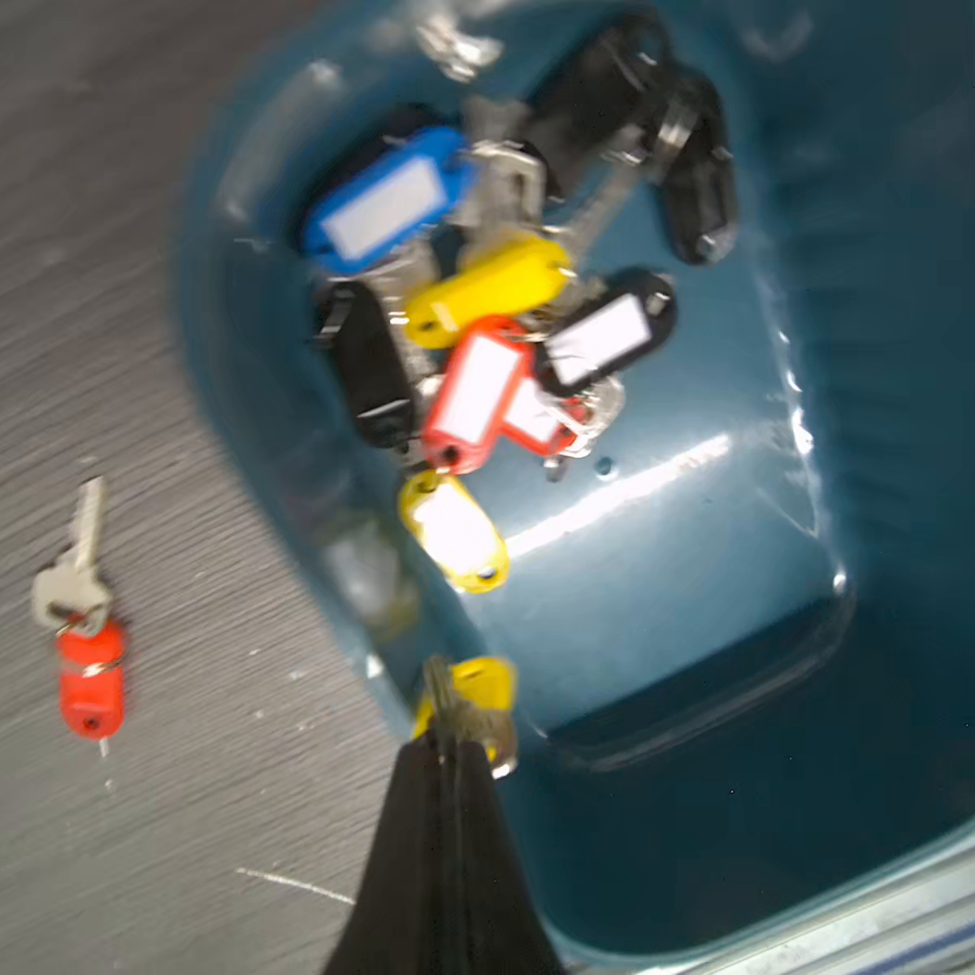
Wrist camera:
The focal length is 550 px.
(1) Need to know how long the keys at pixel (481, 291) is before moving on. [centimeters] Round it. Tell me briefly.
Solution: close to 5 centimetres
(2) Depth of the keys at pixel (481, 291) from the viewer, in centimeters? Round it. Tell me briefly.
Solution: Roughly 15 centimetres from the viewpoint.
